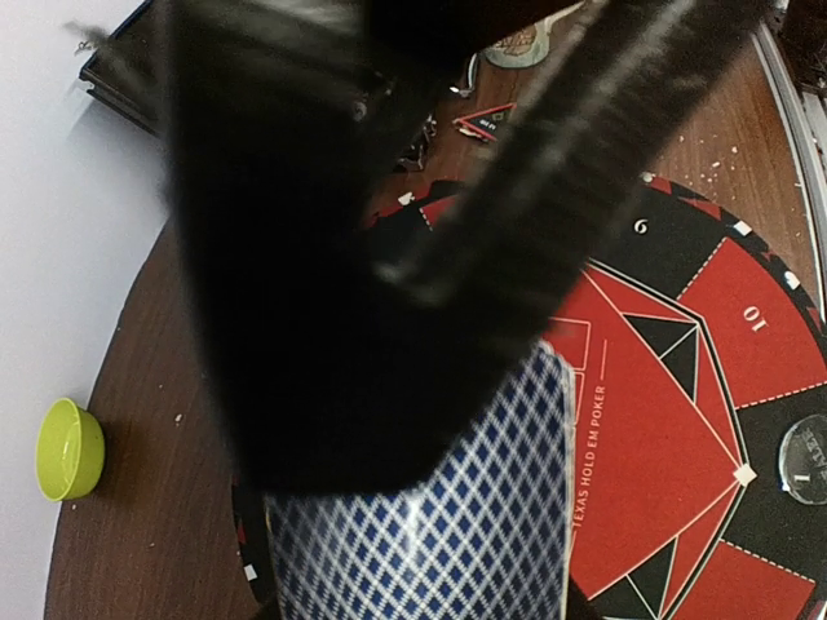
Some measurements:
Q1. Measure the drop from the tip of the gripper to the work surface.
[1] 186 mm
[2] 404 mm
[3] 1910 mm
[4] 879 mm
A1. [1] 186 mm

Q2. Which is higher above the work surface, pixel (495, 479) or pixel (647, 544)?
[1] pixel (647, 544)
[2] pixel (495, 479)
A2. [2] pixel (495, 479)

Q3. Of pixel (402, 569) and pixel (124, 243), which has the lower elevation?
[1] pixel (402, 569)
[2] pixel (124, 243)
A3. [2] pixel (124, 243)

